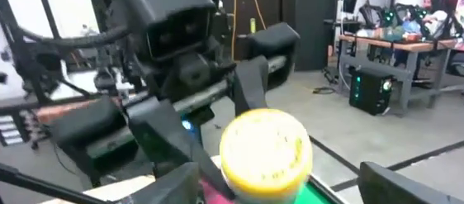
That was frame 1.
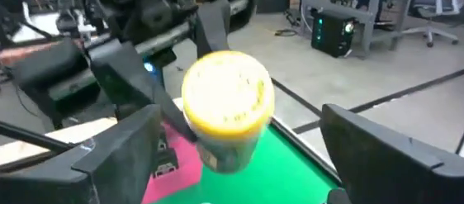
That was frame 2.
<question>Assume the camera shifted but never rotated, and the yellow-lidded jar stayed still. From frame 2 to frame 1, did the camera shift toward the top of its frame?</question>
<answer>yes</answer>
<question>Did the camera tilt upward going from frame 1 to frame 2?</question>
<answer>no</answer>
